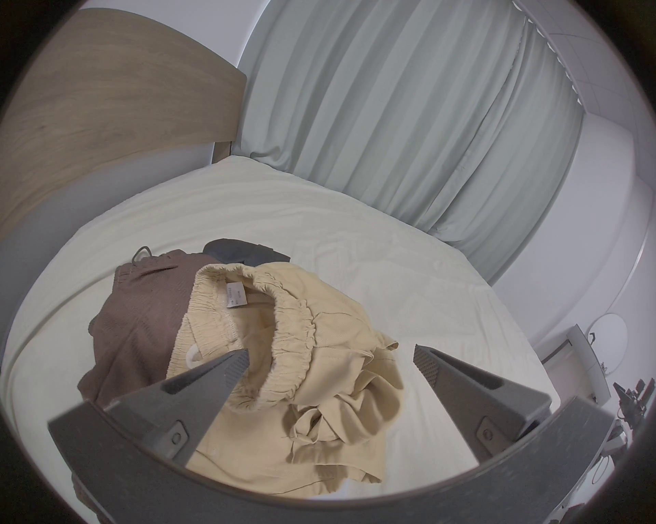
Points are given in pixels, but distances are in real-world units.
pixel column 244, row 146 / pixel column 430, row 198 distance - 1272 mm
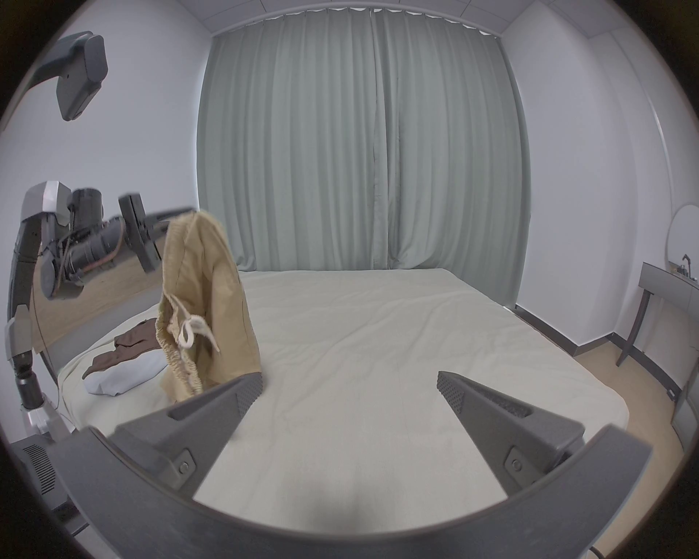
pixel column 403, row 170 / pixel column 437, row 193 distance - 300 mm
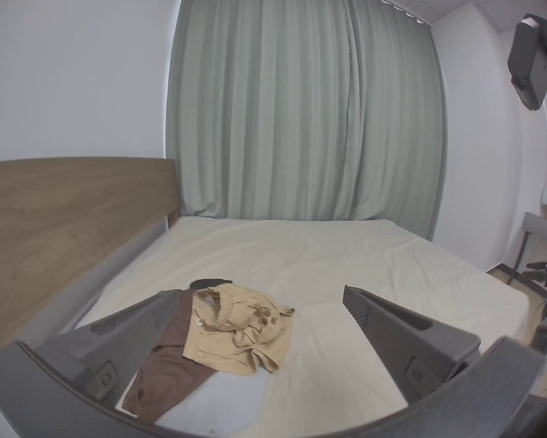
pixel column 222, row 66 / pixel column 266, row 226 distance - 1312 mm
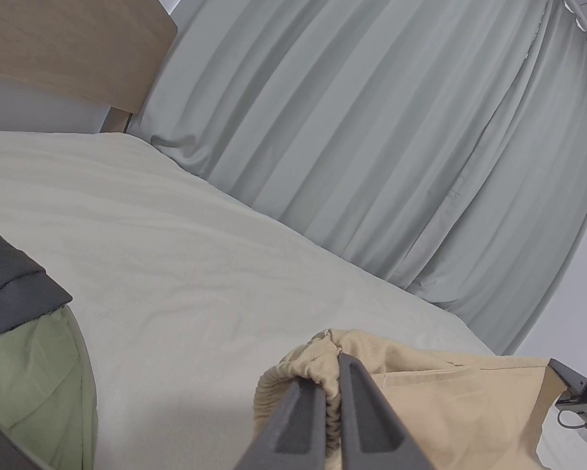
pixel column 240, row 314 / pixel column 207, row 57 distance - 959 mm
